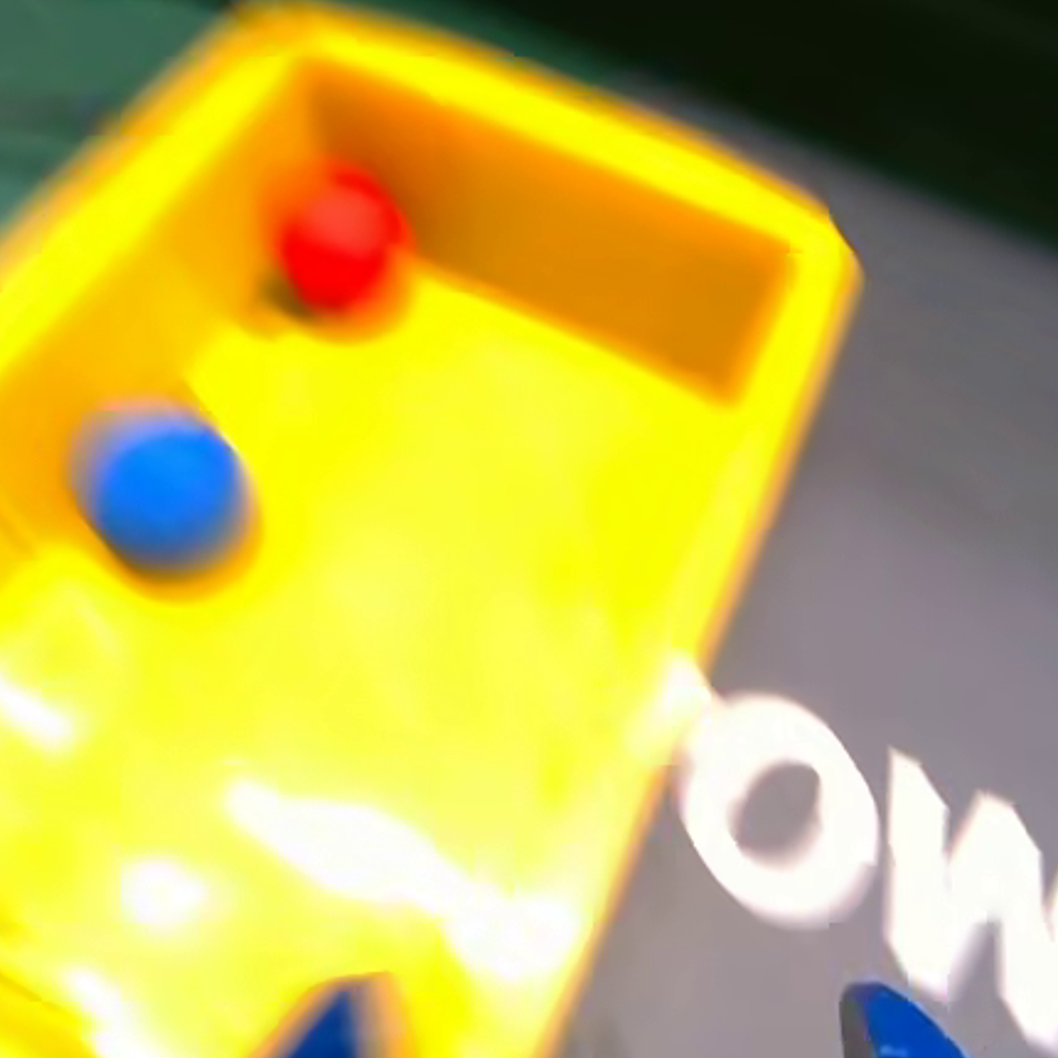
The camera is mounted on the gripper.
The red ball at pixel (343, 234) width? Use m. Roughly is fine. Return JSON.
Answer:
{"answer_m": 0.03}
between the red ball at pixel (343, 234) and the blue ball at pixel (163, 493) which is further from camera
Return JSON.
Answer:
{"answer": "red ball"}
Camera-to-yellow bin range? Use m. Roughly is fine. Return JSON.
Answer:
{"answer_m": 0.18}
